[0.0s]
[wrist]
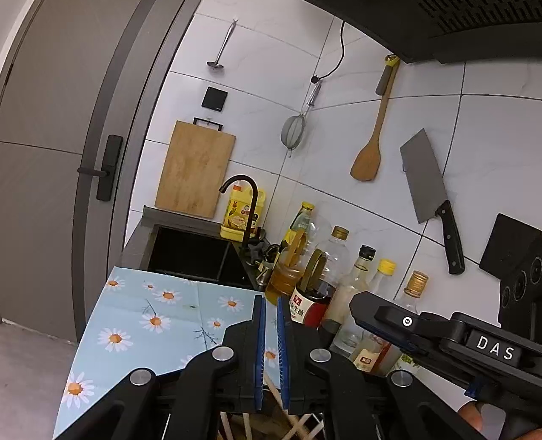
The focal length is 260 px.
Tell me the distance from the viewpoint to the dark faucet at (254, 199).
99.4 centimetres

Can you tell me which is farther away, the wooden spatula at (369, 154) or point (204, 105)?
point (204, 105)

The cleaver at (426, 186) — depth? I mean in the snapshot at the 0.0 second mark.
43.2 centimetres

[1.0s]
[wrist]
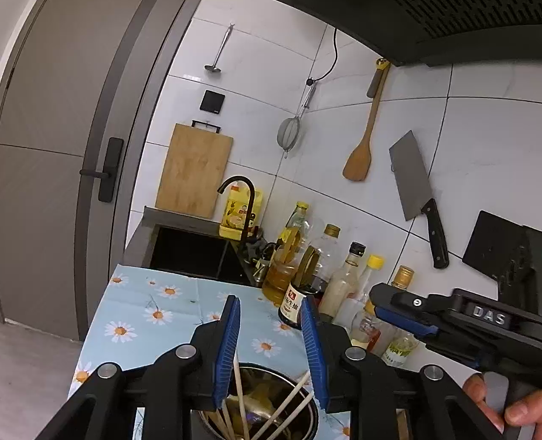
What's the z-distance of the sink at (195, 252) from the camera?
108.1 centimetres

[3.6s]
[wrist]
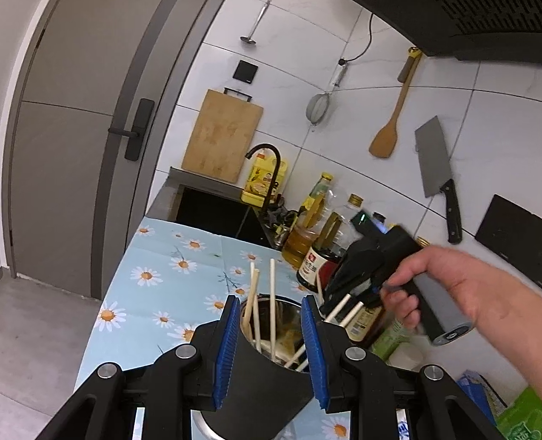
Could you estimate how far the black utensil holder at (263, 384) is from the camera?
17.8 centimetres

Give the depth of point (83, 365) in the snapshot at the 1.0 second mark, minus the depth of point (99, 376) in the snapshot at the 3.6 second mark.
22.1 centimetres

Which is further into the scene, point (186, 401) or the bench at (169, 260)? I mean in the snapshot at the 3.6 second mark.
the bench at (169, 260)

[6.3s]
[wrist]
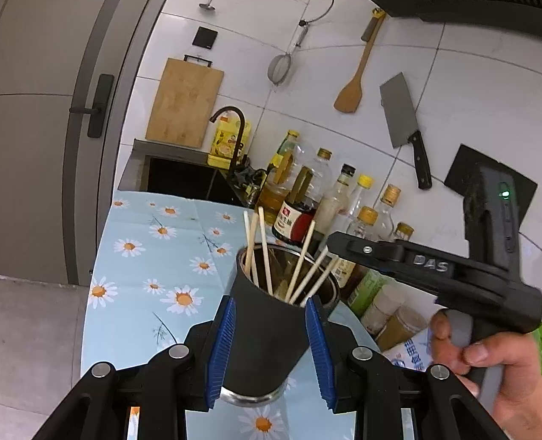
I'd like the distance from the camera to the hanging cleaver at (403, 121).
50.0 centimetres

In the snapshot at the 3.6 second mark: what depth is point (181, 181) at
109.2 centimetres

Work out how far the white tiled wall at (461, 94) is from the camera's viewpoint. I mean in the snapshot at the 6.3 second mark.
38.0 centimetres

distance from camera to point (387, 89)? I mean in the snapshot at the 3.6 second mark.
69.3 centimetres

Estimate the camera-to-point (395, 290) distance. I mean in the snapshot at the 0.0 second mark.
45.9 centimetres

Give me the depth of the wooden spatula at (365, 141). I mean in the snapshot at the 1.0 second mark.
64.1 centimetres

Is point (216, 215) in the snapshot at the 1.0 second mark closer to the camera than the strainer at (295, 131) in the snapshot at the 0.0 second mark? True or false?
false

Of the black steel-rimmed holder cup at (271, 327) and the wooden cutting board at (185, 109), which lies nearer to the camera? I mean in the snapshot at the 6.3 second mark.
the black steel-rimmed holder cup

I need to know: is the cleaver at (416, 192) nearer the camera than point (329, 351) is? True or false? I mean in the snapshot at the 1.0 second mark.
false

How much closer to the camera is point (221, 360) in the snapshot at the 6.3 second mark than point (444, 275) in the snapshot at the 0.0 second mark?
28.1 centimetres

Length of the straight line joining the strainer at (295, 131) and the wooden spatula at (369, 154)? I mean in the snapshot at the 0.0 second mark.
43.6 centimetres

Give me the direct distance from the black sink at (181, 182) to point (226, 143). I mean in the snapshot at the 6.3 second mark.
25.8 centimetres

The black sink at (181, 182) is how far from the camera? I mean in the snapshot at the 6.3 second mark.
108.7 centimetres

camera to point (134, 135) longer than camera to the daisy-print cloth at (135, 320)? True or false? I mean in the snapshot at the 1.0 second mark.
true

